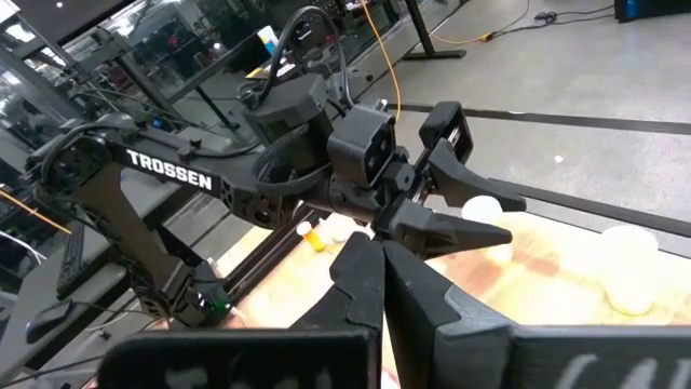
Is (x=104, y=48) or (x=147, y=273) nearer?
(x=147, y=273)

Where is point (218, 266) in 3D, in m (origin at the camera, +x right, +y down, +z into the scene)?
(-0.300, 0.161, 0.783)

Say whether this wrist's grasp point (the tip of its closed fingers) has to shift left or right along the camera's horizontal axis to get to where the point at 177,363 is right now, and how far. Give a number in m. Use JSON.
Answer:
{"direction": "left", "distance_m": 0.028}

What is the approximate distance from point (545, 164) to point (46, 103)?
73.10 inches

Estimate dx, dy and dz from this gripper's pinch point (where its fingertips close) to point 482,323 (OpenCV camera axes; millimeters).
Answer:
(11, 3, -51)

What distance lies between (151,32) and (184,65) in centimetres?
35.7

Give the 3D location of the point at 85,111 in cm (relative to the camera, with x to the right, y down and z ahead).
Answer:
(-63.0, -19.5, 81.8)

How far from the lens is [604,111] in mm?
1744

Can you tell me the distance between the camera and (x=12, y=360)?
31.42 inches

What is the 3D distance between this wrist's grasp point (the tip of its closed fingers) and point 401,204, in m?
0.180

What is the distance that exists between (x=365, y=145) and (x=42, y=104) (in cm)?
88.7

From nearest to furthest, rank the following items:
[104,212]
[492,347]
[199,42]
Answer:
[492,347]
[104,212]
[199,42]

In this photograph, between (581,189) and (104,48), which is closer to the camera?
(104,48)

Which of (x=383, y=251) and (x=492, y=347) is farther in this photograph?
(x=383, y=251)

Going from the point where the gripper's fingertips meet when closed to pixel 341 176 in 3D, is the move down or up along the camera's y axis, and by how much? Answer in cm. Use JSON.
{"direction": "up", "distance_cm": 3.3}

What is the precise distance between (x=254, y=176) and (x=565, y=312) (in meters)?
0.289

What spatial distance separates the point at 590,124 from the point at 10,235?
387.6cm

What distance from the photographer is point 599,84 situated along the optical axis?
1896mm

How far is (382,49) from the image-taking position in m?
3.799

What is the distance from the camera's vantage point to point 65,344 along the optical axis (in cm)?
82.2

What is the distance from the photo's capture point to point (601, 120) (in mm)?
1703

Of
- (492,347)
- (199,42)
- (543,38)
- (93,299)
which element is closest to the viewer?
(492,347)

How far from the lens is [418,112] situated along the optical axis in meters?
2.619

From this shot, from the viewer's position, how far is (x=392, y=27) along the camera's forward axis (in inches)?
166.02

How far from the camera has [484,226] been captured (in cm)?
26.2

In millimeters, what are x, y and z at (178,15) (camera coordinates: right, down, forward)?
(-1580, -1623, 3153)

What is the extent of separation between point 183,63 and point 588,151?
335.8cm
